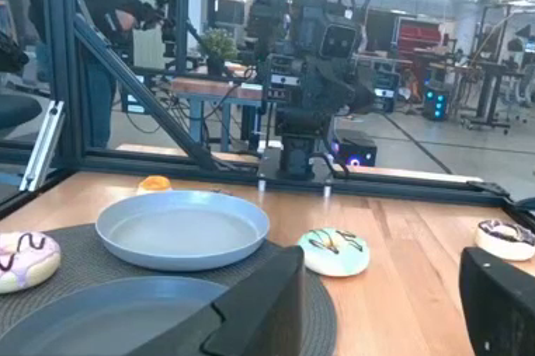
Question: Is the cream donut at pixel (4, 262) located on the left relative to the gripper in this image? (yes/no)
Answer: yes

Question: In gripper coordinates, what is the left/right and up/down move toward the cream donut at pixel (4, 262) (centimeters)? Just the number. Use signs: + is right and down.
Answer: (-29.8, 13.0)

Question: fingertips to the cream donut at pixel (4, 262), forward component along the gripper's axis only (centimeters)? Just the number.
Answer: 24.9

